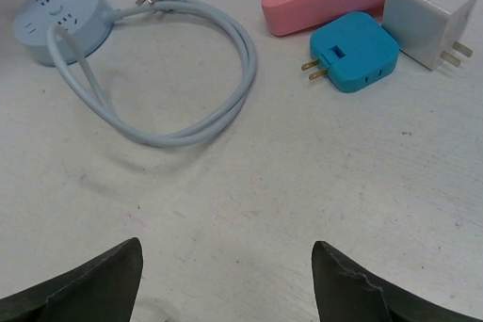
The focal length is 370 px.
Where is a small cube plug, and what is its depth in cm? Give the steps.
Position in the image: (355, 53)
Edges: (320, 68), (388, 34)
Size in the image = √((388 - 320)² + (68 - 34)²) = 76 px
True size ≈ 5.9 cm
Distance = focal length · true size / size in the image = 370 · 5.9 / 76 = 28.7 cm
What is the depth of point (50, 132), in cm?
35.5
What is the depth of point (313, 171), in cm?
28.1
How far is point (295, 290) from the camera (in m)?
0.25
